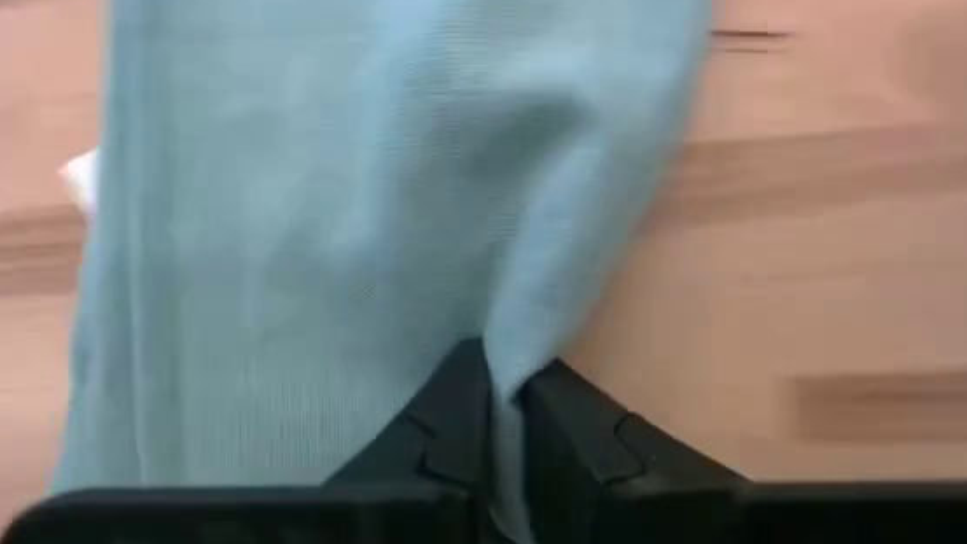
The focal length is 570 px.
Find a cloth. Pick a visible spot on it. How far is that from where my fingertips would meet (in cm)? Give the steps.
Where the fingertips would meet: pixel (513, 373), depth ≈ 10.9 cm
Cloth: pixel (392, 126), depth ≈ 10.3 cm
Forward = object depth - fingertip depth = 10.3 - 10.9 = -0.6 cm
Right of the fingertips ≈ -2.2 cm
Down from the fingertips ≈ -4.5 cm
Total distance = √(forward² + right² + down²) = √((-0.6)² + (-2.2)² + (-4.5)²) = 5.0 cm
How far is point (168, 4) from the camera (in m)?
0.111
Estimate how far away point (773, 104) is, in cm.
9.8
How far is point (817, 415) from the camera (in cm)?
9.9
